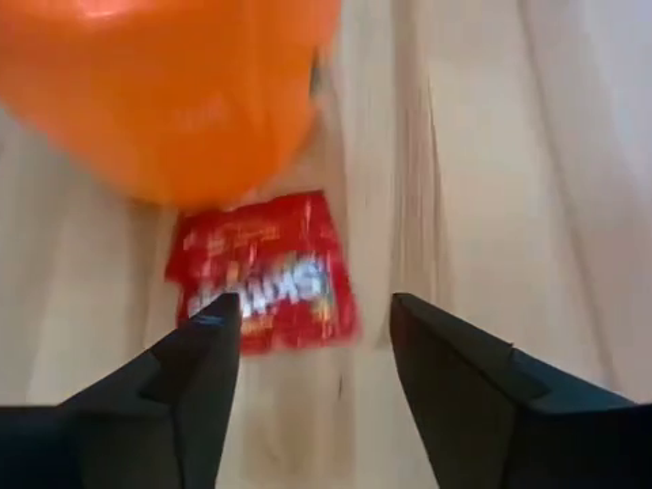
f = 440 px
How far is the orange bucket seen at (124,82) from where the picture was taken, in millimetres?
The depth is 93 millimetres.
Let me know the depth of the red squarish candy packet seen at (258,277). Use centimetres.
Around 17.6 centimetres.
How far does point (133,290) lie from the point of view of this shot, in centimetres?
Its depth is about 18.2 centimetres.
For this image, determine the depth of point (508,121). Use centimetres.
Roughly 21.3 centimetres.
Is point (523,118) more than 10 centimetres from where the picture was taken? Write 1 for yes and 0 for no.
1
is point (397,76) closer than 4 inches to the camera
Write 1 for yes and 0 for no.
0
